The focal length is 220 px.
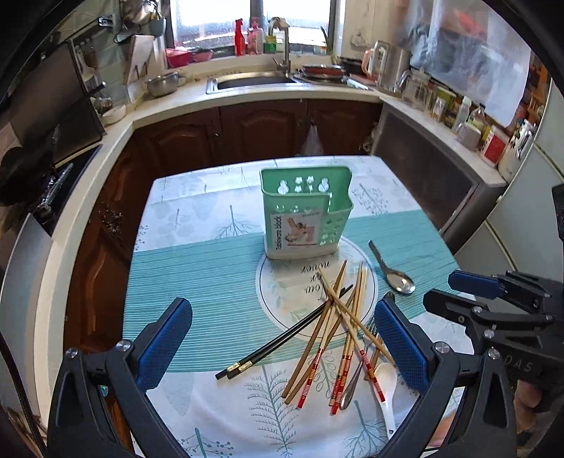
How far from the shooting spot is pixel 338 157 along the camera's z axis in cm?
59.0

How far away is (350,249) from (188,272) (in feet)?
0.98

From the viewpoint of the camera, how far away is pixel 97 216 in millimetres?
396

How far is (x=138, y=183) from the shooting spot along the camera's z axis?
27.00 inches

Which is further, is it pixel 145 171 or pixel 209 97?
pixel 145 171

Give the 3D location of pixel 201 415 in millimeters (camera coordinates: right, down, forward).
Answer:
(-112, 248, 216)

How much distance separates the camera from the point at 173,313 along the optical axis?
0.09 metres

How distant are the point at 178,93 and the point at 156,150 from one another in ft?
1.11

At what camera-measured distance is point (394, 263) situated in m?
0.38

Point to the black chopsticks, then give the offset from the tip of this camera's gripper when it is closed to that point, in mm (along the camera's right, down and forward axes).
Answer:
(282, 338), offset (3, 110, 162)

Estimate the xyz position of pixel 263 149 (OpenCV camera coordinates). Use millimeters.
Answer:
(-78, -406, 917)

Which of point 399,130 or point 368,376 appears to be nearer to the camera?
point 368,376

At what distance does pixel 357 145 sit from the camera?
1026 millimetres

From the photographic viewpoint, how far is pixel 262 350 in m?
0.28

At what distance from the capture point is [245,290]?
341mm

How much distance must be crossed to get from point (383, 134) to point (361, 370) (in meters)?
1.02

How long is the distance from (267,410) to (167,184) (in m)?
0.54

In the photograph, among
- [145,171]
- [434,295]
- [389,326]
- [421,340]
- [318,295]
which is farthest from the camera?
[145,171]
